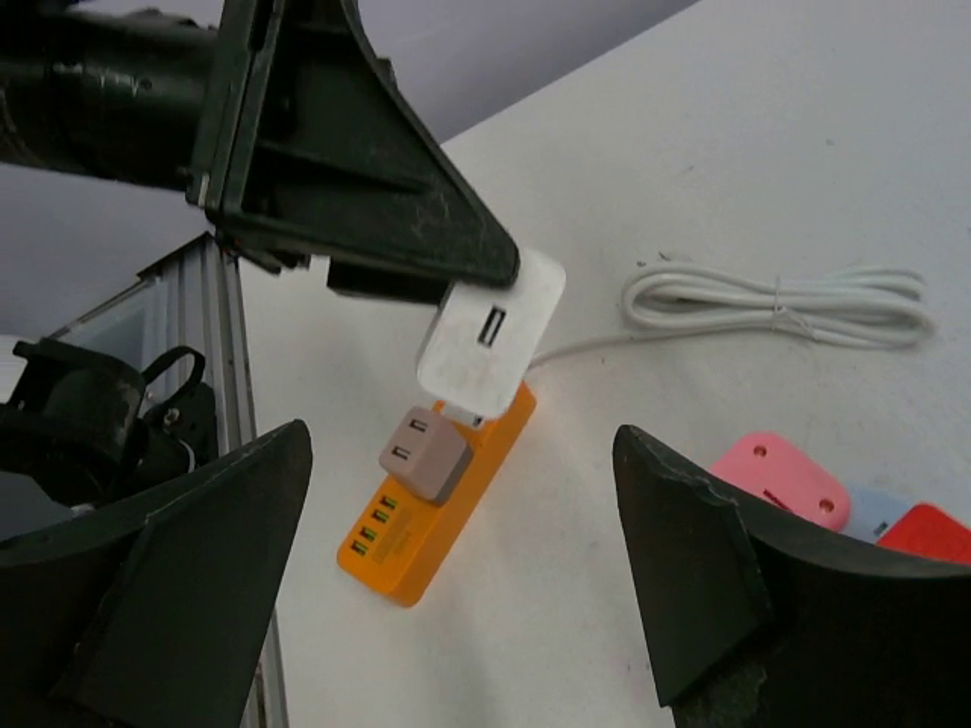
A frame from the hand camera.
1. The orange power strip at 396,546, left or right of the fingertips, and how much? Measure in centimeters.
4.6 cm to the left
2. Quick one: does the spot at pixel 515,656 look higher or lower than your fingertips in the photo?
lower
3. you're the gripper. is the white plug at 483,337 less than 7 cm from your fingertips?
yes
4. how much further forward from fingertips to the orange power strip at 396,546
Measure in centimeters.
5.8 cm
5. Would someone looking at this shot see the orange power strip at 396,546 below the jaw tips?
yes
